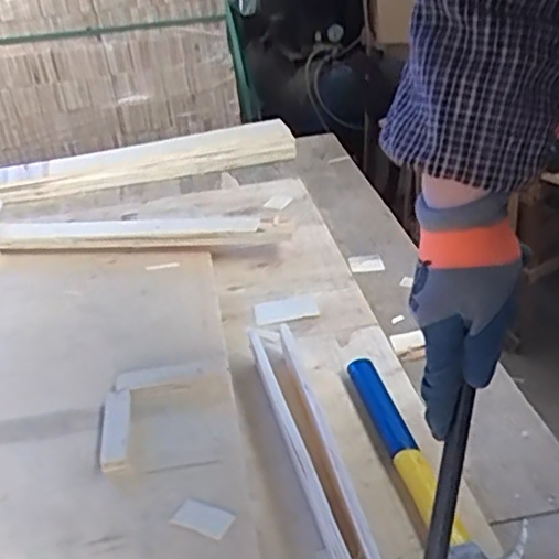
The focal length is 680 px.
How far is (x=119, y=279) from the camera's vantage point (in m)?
1.036

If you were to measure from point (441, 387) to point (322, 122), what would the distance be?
7.466 ft

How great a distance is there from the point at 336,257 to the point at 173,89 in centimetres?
128.4

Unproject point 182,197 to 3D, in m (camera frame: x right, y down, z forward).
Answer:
(-0.189, -0.158, 1.338)

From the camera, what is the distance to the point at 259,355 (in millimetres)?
819

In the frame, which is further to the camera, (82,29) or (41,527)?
(82,29)

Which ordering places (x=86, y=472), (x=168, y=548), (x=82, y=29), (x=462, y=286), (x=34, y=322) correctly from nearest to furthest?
(x=462, y=286) < (x=168, y=548) < (x=86, y=472) < (x=34, y=322) < (x=82, y=29)

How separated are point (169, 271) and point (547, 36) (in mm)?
738

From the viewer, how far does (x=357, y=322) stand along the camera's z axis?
92.8 cm

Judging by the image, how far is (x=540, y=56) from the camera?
0.395 m

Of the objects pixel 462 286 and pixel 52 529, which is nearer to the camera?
pixel 462 286

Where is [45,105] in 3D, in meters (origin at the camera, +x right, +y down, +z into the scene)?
(-0.703, -0.523, 2.081)

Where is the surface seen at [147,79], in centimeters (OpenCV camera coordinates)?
(-40.3, -60.6, 210.9)

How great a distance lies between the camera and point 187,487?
2.151 feet

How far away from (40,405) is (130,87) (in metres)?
1.533

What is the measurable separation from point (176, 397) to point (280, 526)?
0.202 metres

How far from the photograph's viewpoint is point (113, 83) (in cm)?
210.8

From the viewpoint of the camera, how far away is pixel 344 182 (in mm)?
1373

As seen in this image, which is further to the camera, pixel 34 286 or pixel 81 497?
pixel 34 286

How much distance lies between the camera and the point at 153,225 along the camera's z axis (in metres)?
1.097

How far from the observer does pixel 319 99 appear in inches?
104.02

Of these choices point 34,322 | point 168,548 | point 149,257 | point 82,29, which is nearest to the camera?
point 168,548

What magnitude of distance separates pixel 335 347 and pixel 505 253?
1.582 feet
